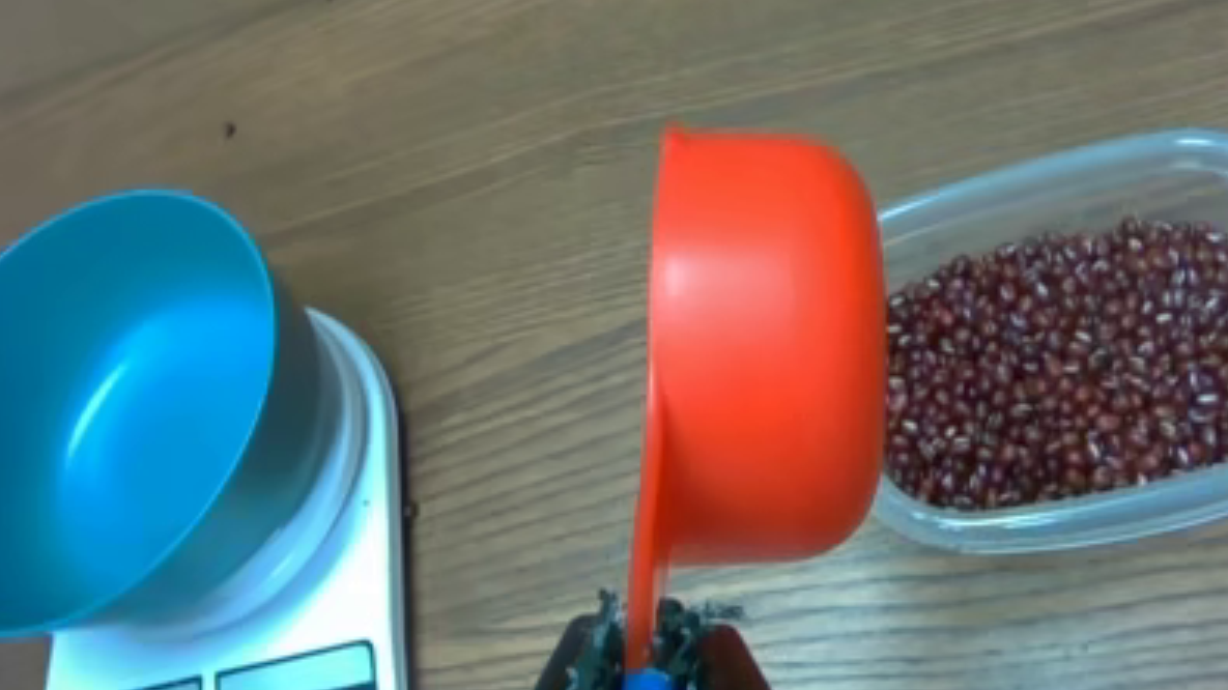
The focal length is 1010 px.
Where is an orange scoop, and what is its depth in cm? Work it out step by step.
Pixel: (763, 442)
Opposite edges: (648, 398), (880, 414)
Apparent size = sqrt((880 - 648)^2 + (414 - 398)^2) = 233 px
Physical size ≈ 2.3 cm
Distance = focal length * physical size / apparent size = 1010 * 2.3 / 233 = 10.0 cm
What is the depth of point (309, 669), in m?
0.376
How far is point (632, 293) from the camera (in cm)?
43.4
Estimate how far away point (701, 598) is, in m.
0.372
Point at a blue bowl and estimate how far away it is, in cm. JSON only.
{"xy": [107, 430], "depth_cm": 42.6}
